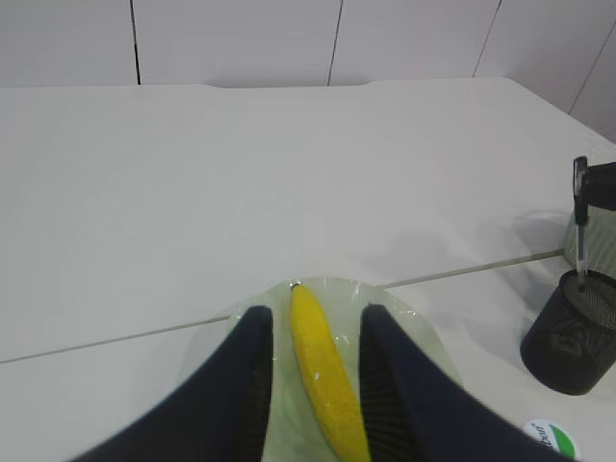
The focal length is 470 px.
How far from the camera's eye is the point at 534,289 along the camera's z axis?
619mm

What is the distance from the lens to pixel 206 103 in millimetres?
917

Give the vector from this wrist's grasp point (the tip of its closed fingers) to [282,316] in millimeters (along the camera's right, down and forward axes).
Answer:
(-30, 70, 359)

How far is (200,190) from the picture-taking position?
0.694m

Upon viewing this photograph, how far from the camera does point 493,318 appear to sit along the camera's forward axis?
56.8 centimetres

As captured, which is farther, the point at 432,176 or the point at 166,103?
the point at 166,103

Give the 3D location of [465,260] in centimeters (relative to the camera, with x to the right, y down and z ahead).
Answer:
(21.2, 6.1, 64.7)

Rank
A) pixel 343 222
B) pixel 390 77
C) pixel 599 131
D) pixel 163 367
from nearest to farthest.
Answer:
pixel 163 367 < pixel 343 222 < pixel 390 77 < pixel 599 131

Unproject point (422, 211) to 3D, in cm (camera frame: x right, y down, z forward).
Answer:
(17.2, -0.7, 72.4)

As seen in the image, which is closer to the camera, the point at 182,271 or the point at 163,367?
the point at 163,367

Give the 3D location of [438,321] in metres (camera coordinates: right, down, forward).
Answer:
(0.150, 0.123, 0.552)

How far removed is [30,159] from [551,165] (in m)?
0.884

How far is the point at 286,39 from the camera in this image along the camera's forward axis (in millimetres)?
971

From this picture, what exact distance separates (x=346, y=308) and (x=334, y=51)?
2.274 feet

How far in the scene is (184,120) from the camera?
0.852 m

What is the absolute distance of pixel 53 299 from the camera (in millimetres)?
508

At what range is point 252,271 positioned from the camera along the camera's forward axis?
0.577m

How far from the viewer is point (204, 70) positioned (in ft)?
3.142

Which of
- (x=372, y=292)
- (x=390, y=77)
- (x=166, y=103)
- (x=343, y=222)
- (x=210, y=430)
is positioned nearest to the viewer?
(x=210, y=430)

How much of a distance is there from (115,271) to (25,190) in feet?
0.690

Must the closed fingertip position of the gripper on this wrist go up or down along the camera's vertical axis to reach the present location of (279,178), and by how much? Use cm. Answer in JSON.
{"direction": "up", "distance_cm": 9.1}

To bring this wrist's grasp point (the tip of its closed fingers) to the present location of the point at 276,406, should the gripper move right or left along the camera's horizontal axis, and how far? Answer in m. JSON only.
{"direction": "left", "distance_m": 0.033}

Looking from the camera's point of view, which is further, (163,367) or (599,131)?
(599,131)

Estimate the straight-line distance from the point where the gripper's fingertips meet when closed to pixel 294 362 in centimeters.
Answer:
37.1

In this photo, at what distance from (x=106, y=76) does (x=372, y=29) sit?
55.2 centimetres

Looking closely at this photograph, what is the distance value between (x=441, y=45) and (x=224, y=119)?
0.566 metres

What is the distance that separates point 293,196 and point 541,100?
767mm
